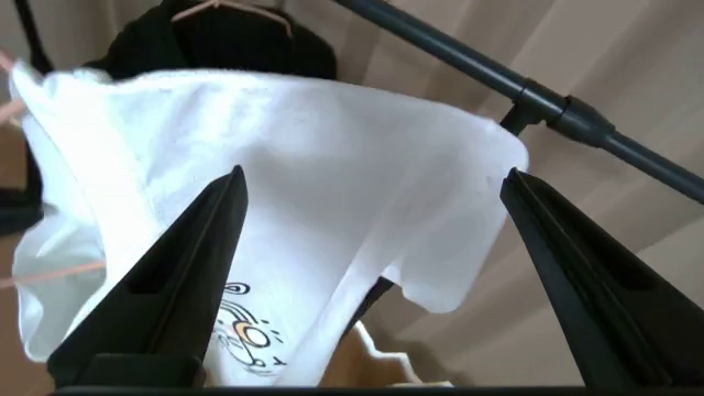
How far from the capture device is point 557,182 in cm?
63.3
